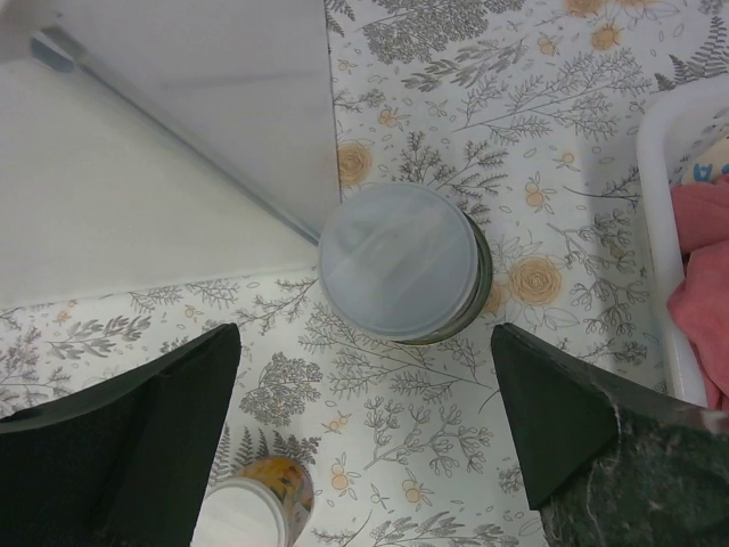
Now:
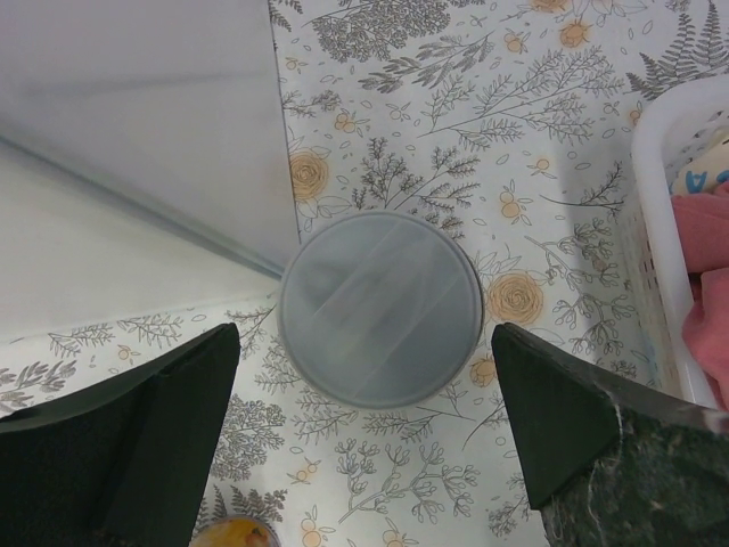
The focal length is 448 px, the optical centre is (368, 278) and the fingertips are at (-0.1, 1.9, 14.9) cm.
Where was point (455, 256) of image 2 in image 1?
[460, 221]
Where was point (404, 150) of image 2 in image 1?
[440, 143]
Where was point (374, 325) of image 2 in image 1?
[390, 271]
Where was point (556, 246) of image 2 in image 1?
[576, 234]
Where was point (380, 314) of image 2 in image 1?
[394, 263]
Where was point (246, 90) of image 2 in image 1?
[303, 88]
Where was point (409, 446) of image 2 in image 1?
[430, 406]
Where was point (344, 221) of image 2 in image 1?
[373, 190]
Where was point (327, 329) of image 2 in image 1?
[351, 277]
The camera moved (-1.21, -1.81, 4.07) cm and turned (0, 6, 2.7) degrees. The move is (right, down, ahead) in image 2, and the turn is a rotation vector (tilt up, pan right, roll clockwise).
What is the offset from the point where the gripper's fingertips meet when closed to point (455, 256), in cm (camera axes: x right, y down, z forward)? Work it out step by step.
Same point in image 1: (460, 221)
Lens distortion: small
Corrected for the turn = (460, 221) rotated by (0, -6, -2.7) degrees = (409, 219)
Parallax in x = 409 - 455 = -46 px
Pixels from centre = 409 - 368 = 41 px
Depth = (focal length * move right - pixels from centre * move ahead) / parallax = (448 * (-1.21) - 41 * 4.07) / (-46) = (-542.08 - 166.87) / (-46) = -708.95 / (-46) = 15.4 cm
Right of the camera = (x - centre x) * depth / focal length = (455 - 368) * 15.4 / 448 = 3.0 cm
Down from the camera = (y - centre y) * depth / focal length = (256 - 278) * 15.4 / 448 = -0.8 cm
From the fingertips = (right, down, depth) - fingertips = (3.0, -0.8, 15.4) - (-0.1, 1.9, 14.9) = (3.1, -2.7, 0.5) cm
Is that point where the fingertips would close? no
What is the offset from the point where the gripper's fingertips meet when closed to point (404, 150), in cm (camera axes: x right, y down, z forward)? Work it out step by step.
Same point in image 1: (440, 143)
Lens distortion: small
Corrected for the turn = (440, 143) rotated by (0, -6, -2.7) degrees = (386, 142)
Parallax in x = 386 - 404 = -18 px
Pixels from centre = 386 - 368 = 18 px
Depth = (focal length * move right - pixels from centre * move ahead) / parallax = (448 * (-1.21) - 18 * 4.07) / (-18) = (-542.08 - 73.26) / (-18) = -615.34 / (-18) = 34.2 cm
Right of the camera = (x - centre x) * depth / focal length = (404 - 368) * 34.2 / 448 = 2.7 cm
Down from the camera = (y - centre y) * depth / focal length = (150 - 278) * 34.2 / 448 = -9.8 cm
From the fingertips = (right, down, depth) - fingertips = (2.7, -9.8, 34.2) - (-0.1, 1.9, 14.9) = (2.8, -11.7, 19.3) cm
Is that point where the fingertips would close? no
